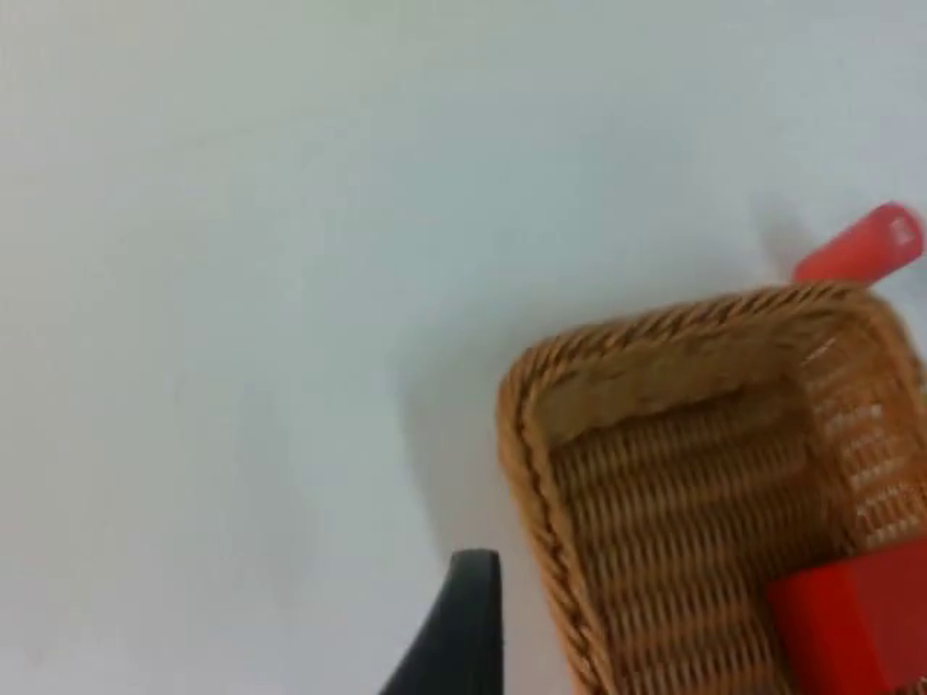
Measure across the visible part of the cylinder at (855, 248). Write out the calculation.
True size ≈ 3.1 cm
Opposite edges: (843, 230), (877, 281)
Apparent size = √((877 − 843)² + (281 − 230)²) = 61 px
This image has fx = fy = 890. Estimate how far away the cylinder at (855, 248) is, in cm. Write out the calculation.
Depth = focal length × true size ÷ apparent size = 890 × 3.1 ÷ 61 = 45.2 cm
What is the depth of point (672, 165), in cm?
46.9
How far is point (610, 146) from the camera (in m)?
0.46
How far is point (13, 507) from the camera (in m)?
0.34
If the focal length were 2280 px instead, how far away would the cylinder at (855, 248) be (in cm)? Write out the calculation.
Depth = focal length × true size ÷ apparent size = 2280 × 3.1 ÷ 61 = 115.9 cm
